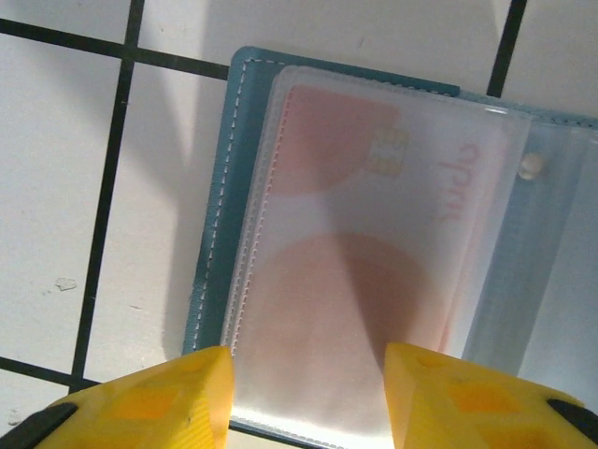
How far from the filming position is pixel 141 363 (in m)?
0.112

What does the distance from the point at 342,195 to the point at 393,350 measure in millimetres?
39

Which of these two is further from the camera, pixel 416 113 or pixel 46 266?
pixel 46 266

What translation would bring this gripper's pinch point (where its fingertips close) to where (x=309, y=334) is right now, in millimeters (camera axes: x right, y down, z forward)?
(1, -6, 6)

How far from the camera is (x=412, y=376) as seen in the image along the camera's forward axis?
0.072 meters

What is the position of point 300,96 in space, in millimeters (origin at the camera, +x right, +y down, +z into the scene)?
(0, -32, 91)

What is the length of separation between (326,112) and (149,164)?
52mm

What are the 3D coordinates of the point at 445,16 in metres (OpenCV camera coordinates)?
(0.038, -0.055, 0.095)

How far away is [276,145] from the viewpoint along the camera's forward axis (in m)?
0.093

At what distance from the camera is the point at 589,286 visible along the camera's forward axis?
0.310ft

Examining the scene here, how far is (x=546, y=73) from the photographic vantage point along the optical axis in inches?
3.74

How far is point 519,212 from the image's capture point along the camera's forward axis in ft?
0.305

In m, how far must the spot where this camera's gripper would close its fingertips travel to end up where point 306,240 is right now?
0.031

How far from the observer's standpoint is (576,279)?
0.309 feet

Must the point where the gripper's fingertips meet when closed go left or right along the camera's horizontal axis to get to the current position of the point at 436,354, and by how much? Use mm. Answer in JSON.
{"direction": "right", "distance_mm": 29}

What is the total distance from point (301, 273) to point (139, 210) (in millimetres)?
51

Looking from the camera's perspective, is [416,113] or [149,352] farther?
[149,352]

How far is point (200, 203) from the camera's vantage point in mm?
105

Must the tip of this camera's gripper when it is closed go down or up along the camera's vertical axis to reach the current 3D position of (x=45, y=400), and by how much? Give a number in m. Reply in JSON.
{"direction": "down", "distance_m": 0.020}

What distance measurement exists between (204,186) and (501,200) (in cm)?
7.9

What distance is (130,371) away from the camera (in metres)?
0.112

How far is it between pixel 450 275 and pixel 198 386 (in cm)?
6.6

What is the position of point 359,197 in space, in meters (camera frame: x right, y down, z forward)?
(0.015, -0.008, 0.093)
